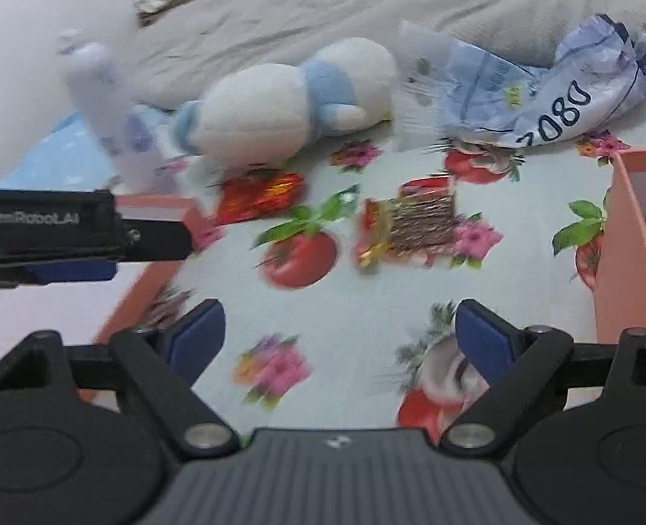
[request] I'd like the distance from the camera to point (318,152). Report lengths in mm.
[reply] ~483 mm
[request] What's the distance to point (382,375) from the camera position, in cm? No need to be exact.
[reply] ~29 cm
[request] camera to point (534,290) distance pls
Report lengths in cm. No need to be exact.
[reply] ~29 cm
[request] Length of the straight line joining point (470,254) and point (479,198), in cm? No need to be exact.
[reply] ~6 cm
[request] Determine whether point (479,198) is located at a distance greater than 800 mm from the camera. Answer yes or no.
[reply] no
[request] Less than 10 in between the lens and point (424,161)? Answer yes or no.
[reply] no
